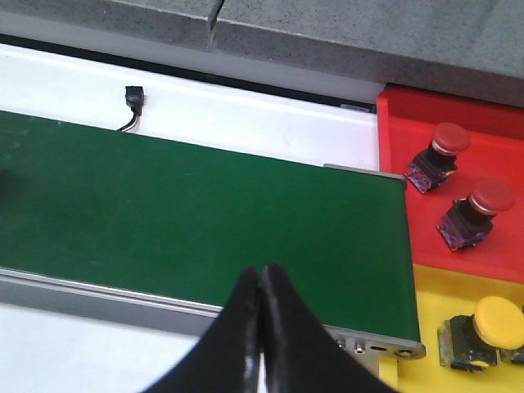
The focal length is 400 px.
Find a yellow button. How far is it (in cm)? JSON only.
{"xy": [497, 318], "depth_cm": 29.2}
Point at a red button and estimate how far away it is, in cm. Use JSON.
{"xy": [450, 135], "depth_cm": 40.7}
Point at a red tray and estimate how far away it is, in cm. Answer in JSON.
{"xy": [410, 112], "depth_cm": 52.2}
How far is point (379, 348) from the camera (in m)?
0.290
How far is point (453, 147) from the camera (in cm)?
40.1
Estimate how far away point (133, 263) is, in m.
0.299
